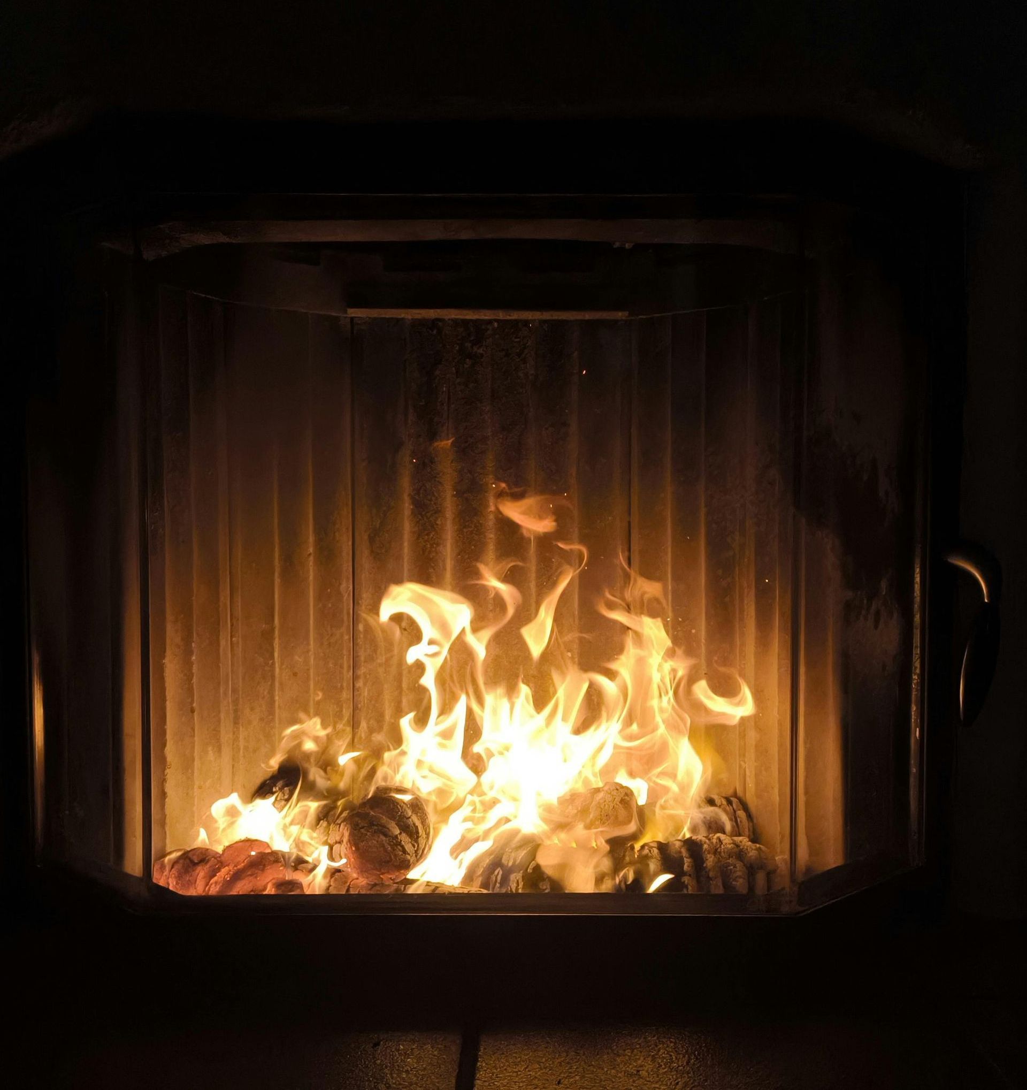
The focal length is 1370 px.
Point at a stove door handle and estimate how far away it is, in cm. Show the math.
Position in the image: (980, 629)
Opposite edges: (970, 725), (980, 546)
Span in pixels = √((980 − 970)² + (725 − 546)²) = 179 px
Real span ≈ 10.3 cm
Distance from the camera = focal length × real span / span in pixels = 1370 × 10.3 / 179 = 78.8 cm
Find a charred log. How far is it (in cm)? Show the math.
Position in the image: (698, 866)
Opposite edges: (620, 868), (776, 863)
Span in pixels = √((776 − 620)² + (868 − 863)²) = 156 px
Real span ≈ 9.3 cm
Distance from the camera = focal length × real span / span in pixels = 1370 × 9.3 / 156 = 81.7 cm
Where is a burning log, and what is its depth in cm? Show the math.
Position in the image: (231, 870)
Opposite edges: (154, 871), (311, 869)
Span in pixels = √((311 − 154)² + (871 − 869)²) = 157 px
Real span ≈ 9.4 cm
Distance from the camera = focal length × real span / span in pixels = 1370 × 9.4 / 157 = 82.0 cm
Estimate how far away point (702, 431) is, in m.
0.88
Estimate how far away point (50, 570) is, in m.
0.80
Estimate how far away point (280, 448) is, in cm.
88.5
